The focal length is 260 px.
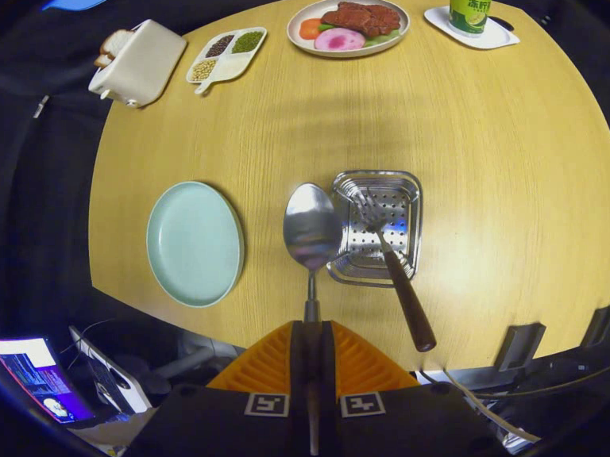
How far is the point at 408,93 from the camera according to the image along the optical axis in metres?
0.270

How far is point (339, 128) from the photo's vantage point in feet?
0.985

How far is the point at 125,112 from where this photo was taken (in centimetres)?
51.1

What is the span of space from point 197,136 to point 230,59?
18.0cm

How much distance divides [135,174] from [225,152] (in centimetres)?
25.2

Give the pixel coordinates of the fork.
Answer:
(392, 261)

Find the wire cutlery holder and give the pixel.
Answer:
(412, 190)

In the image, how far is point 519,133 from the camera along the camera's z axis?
21.6 cm

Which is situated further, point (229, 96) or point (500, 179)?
point (229, 96)

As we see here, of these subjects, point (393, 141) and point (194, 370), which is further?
point (194, 370)

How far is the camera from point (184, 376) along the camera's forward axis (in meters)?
1.019

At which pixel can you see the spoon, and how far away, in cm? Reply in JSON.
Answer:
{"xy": [312, 233], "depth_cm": 15.5}

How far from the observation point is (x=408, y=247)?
26.0 cm

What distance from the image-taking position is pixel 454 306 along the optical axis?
0.798 ft

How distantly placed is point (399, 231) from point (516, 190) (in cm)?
15.4

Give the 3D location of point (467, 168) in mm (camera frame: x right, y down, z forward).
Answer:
(180, -76, 242)

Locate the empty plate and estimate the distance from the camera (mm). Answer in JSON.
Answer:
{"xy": [194, 243], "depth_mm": 373}

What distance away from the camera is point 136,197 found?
0.444 m

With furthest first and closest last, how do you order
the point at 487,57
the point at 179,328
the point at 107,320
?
the point at 179,328, the point at 107,320, the point at 487,57

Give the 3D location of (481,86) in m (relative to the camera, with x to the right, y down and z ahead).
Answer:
(0.231, -0.214, 0.233)

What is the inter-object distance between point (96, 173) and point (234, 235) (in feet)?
1.820
